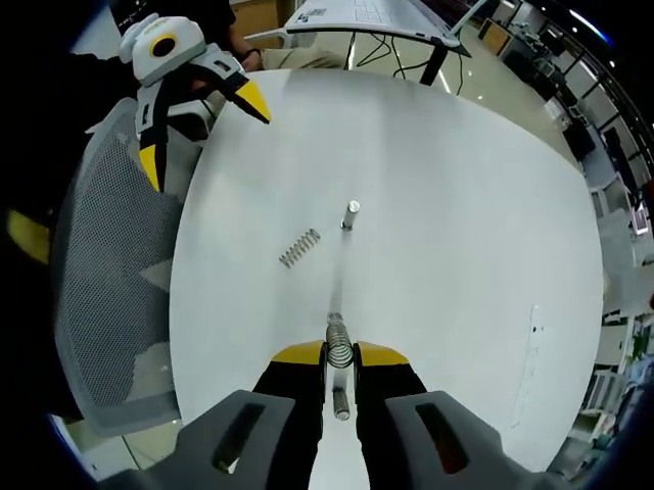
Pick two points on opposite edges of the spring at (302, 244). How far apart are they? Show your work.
Real size ~ 5.3 cm
Edge pixels: (283, 263), (316, 232)
Apparent size = sqrt((316 - 283)**2 + (263 - 232)**2) = 45 px
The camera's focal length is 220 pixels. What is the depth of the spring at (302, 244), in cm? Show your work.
Distance = focal length * real size / apparent size = 220 * 5.3 / 45 = 25.9 cm
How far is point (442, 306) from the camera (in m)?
0.24
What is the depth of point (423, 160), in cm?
28.5
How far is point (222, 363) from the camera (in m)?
0.21
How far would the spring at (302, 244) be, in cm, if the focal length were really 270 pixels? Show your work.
Distance = focal length * real size / apparent size = 270 * 5.3 / 45 = 31.8 cm
